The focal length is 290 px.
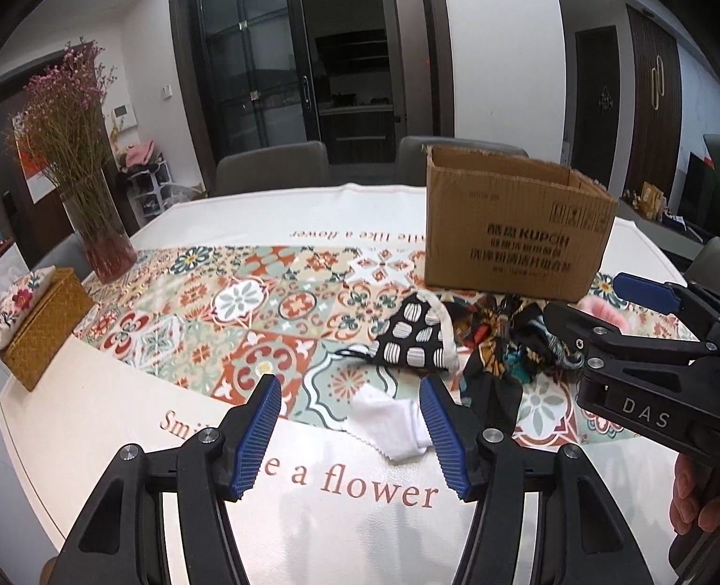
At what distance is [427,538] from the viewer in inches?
5.78

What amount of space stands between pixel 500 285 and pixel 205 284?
42.6cm

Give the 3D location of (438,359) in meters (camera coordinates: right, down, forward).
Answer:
(0.066, 0.055, 0.230)

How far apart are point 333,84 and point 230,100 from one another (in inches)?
86.23

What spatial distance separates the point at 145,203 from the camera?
5.157ft

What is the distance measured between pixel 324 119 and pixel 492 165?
3.28m

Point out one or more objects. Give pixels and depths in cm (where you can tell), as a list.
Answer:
- woven tissue box (38, 325)
- tiled-pattern cloth (241, 306): 36.3 cm
- black-and-white patterned pouch (415, 337): 25.8 cm
- small white sock (391, 421): 21.0 cm

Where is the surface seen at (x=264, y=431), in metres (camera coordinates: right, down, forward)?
(-0.035, 0.050, 0.092)

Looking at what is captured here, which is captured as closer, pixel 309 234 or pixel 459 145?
pixel 309 234

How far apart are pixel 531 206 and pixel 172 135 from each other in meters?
2.09

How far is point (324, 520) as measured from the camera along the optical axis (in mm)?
164

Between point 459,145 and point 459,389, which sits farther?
point 459,145

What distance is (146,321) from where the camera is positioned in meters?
0.36

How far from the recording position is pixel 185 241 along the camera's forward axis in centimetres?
55.7

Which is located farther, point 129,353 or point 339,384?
point 129,353

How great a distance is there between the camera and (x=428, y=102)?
126.5 cm

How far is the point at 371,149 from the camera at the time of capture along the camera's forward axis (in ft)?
10.20

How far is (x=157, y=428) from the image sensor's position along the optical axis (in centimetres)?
22.2
